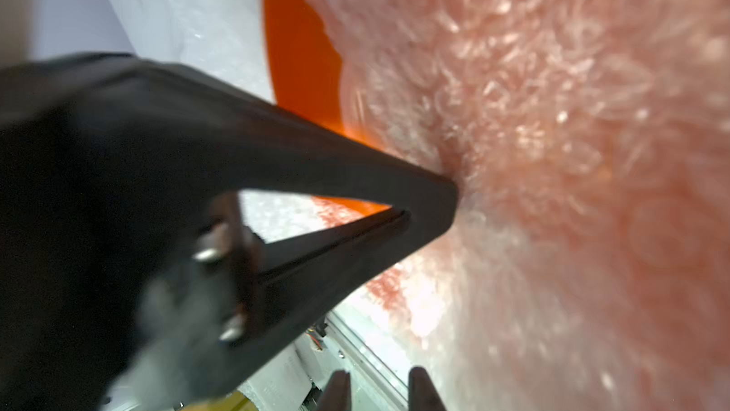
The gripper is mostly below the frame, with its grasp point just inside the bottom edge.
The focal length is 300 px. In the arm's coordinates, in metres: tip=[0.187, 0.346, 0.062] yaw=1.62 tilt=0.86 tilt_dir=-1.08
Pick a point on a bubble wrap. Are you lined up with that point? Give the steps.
Bubble wrap: at (599, 81)
Where the gripper would land if lowered vertically: (460, 298)
Offset right in the picture ≈ 0.010 m
Offset up in the picture ≈ 0.080 m
Picture right, in the arm's axes = (cos(yaw), sin(yaw)) = (cos(1.62), sin(1.62)) = (-0.049, 0.999)
Picture up, in the arm's axes = (-sin(yaw), cos(yaw)) = (-0.999, -0.049)
Move = offset right · picture right + offset up · picture up = 0.010 · (-0.049, 0.999) + 0.080 · (-0.999, -0.049) = (-0.080, 0.006) m
Target = tip + move = (0.187, 0.346) + (-0.080, 0.006) = (0.107, 0.352) m
Length of the move = √((-0.080)² + 0.006²) = 0.080 m
Lined up (within 0.02 m)? 0.080 ≥ 0.02, so no
